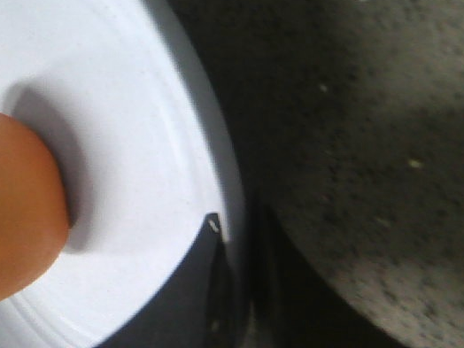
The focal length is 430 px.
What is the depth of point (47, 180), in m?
0.169
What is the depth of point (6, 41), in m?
0.179
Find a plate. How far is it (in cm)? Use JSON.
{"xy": [70, 44], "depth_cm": 15.8}
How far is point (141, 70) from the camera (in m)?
0.142
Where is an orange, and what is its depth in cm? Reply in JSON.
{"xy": [9, 212], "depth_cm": 15.3}
